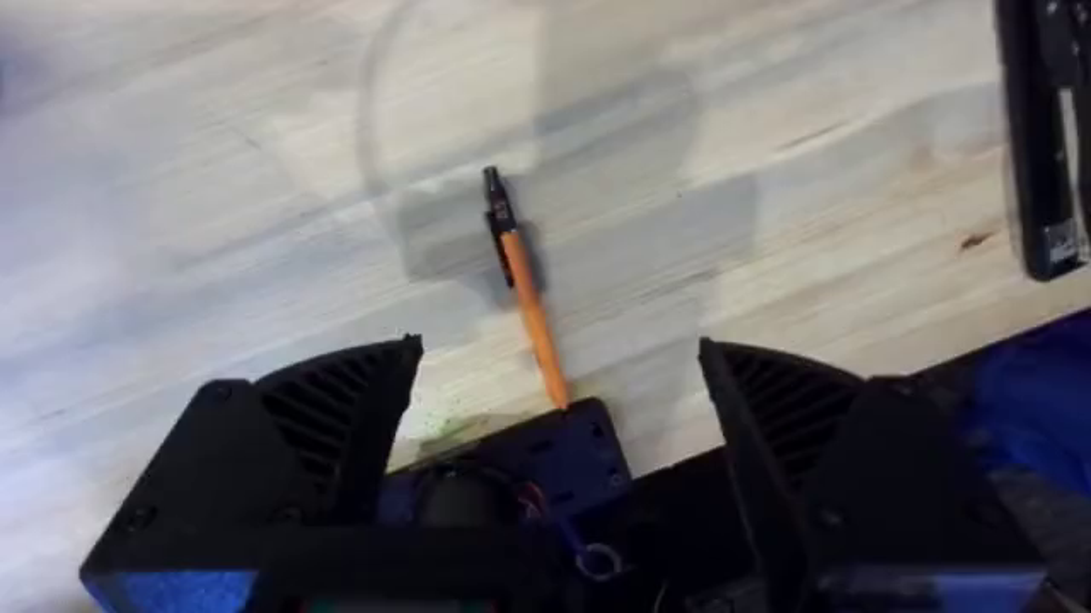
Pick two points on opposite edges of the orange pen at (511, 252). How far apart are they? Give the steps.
Real size: about 14.9 cm
Endpoints: (485, 168), (562, 408)
Size in pixels = sqrt((562 - 485)^2 + (408 - 168)^2) = 252 px
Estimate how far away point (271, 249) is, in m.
0.322
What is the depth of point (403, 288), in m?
0.340
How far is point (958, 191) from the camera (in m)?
0.374
